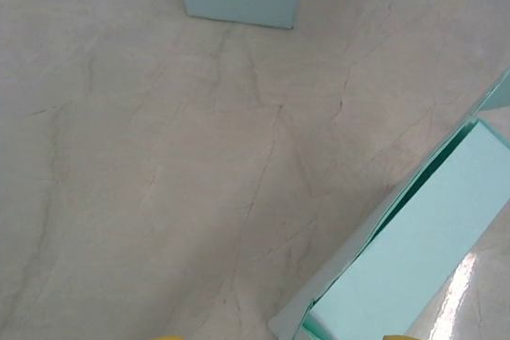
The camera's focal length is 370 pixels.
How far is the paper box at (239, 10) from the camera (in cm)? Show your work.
Physical size: about 10.2 cm
Opposite edges: (187, 10), (295, 10)
Size in the image = 295 - 187 = 108 px
Depth = focal length * physical size / size in the image = 370 * 10.2 / 108 = 34.9 cm
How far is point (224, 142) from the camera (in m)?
0.303
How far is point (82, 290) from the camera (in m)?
0.252
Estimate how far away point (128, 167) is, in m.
0.288
